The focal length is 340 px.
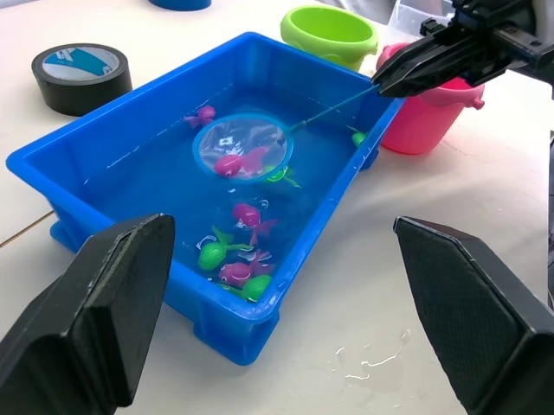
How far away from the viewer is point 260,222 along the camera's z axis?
285mm

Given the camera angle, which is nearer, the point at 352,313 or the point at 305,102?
the point at 352,313

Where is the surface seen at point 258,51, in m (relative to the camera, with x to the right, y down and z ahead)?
(-0.018, -0.178, 0.389)

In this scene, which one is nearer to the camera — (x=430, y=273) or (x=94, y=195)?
(x=430, y=273)

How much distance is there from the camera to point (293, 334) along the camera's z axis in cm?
24.7

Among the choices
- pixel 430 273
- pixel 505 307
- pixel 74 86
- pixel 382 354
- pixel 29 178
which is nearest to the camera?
pixel 505 307

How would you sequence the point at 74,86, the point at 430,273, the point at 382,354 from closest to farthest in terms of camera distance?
the point at 430,273, the point at 382,354, the point at 74,86

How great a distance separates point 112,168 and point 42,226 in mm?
70

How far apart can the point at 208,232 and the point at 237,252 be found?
0.031 meters

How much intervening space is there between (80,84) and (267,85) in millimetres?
202

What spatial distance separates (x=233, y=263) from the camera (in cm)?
25.7

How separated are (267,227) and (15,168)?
0.575ft

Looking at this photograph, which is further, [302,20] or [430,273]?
[302,20]

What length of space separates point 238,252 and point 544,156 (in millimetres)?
455

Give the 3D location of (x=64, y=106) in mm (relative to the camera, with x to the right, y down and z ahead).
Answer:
(-227, -108, 366)

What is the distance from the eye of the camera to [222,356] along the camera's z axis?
0.229 metres

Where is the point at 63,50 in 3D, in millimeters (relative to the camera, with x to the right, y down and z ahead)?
(-238, -176, 382)

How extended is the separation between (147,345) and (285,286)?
0.107 meters

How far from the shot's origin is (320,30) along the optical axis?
0.445m

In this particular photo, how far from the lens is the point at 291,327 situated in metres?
0.249

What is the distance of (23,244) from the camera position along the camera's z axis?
0.845 ft

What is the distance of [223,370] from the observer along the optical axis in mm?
225

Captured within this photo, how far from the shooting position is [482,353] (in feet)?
0.211
